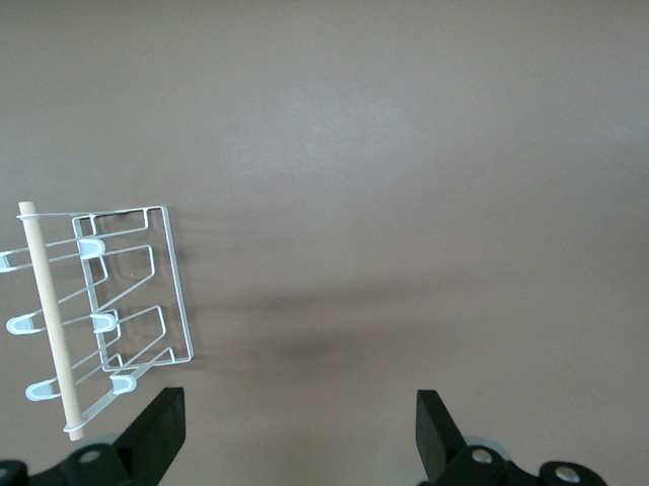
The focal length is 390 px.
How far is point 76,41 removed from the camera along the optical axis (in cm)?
52.6

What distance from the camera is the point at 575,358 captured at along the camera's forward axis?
56.7 cm

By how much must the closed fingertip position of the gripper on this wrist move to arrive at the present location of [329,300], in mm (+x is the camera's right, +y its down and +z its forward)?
(12, 13, 399)

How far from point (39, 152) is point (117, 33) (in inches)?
7.77

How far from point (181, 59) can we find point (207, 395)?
0.480m

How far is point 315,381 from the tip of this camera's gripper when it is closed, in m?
0.436

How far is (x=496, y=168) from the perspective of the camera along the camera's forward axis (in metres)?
0.535

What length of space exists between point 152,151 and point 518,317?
567 mm

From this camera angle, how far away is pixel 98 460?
4.02 inches

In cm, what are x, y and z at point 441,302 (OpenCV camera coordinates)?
(16.2, 7.8, 56.0)

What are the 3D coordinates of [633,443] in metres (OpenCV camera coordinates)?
(0.454, 0.293, 0.581)

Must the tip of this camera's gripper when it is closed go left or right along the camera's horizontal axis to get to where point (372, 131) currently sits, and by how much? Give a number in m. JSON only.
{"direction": "right", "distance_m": 0.071}

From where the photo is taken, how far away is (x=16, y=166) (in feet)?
1.799

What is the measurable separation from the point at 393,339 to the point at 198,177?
0.360 m

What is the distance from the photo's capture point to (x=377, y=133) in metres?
0.533

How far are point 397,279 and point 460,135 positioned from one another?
21.7 centimetres

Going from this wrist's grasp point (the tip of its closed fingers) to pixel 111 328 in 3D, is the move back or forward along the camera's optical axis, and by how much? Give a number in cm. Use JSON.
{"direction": "forward", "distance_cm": 24.7}

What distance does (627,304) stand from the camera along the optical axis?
55.5 cm

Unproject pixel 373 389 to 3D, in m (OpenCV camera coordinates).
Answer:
(0.068, 0.210, 0.578)

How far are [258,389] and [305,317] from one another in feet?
0.434

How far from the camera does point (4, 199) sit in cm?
55.5

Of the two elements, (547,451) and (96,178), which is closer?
(96,178)

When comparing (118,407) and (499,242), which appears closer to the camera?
(499,242)

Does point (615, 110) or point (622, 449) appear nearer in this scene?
point (615, 110)

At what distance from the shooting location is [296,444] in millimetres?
592
